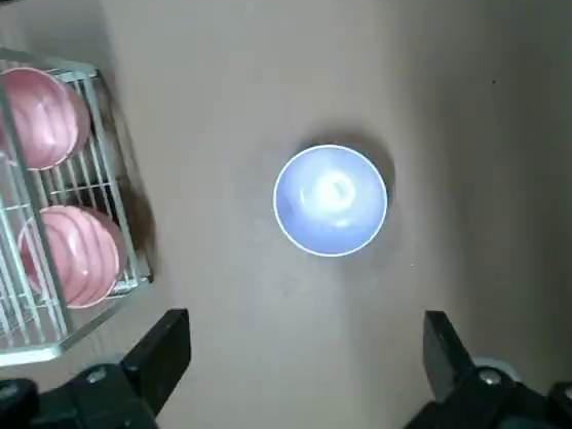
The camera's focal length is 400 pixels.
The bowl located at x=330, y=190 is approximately 136 millimetres in width.
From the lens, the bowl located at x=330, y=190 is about 510 millimetres away.
